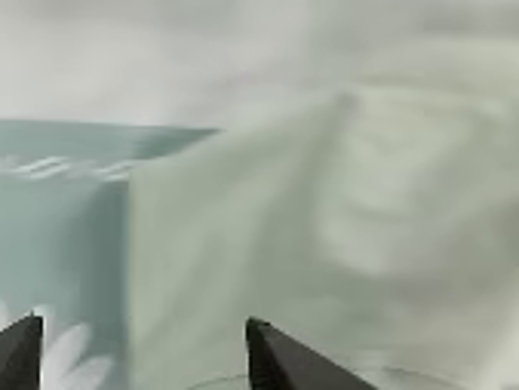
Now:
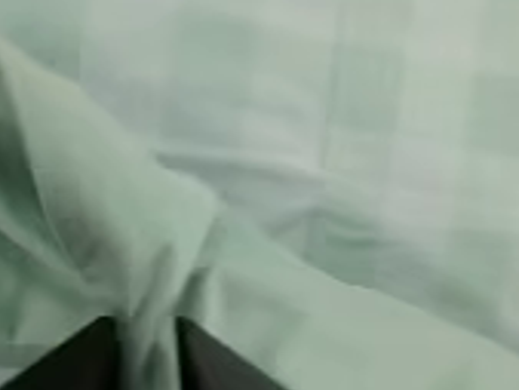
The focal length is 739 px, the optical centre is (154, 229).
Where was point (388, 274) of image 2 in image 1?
out of view
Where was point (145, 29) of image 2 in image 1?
out of view
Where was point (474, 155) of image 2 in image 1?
out of view
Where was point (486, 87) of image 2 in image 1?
out of view
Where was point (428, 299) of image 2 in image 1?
out of view
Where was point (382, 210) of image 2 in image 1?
out of view
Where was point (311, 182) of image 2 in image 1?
out of view
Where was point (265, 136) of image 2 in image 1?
out of view
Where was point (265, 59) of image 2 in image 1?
out of view
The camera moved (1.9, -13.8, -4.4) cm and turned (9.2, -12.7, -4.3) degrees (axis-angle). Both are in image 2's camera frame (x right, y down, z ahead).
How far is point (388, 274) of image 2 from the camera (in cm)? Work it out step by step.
Match in image 1: out of view, so can't triangulate
Depth by eye ≈ 36.0 cm
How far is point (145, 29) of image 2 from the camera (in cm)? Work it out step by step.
Match in image 1: out of view, so can't triangulate
Depth by eye ≈ 32.0 cm
